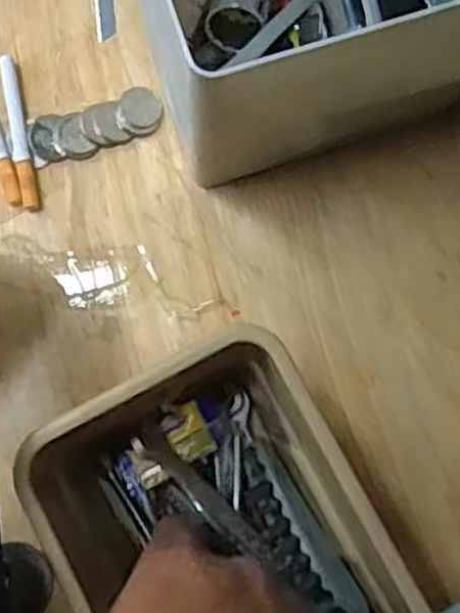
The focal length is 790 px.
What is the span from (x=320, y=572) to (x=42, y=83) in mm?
273

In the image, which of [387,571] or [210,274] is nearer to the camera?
[387,571]

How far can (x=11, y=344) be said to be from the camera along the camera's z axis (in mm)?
391

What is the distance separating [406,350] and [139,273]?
139mm

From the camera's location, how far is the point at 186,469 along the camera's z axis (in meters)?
0.348

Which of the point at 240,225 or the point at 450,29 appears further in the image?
the point at 240,225

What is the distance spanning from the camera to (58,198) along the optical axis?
15.86 inches

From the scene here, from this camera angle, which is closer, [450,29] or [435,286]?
[450,29]

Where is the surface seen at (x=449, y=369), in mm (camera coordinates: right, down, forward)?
(108, 30, 406)

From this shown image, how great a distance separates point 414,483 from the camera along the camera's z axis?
1.307ft

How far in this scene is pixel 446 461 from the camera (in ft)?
1.311

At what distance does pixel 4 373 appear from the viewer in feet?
1.279

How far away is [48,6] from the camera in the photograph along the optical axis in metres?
0.414

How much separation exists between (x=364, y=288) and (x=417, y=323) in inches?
1.23

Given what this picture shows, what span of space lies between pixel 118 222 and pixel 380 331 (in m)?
0.143

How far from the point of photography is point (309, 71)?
27.9 cm

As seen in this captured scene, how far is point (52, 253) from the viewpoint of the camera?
399mm

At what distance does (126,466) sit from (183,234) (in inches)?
4.77

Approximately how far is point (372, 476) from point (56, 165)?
0.222m

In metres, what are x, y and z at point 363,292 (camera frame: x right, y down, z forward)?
(0.067, -0.008, 0.407)

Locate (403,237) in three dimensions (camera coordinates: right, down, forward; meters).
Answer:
(0.087, -0.035, 0.407)
